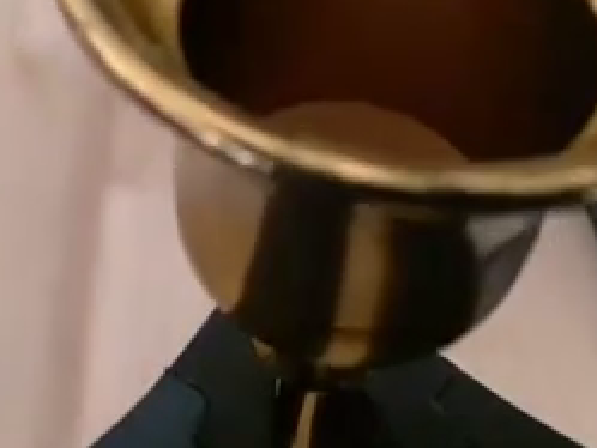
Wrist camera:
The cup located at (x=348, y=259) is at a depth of 6.2 centimeters.
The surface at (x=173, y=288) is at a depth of 27.9 centimeters.
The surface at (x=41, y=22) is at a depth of 34.0 centimeters.
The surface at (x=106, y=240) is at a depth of 28.5 centimeters.
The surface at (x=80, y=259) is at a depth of 27.9 centimeters.
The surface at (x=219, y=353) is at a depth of 8.0 centimeters.
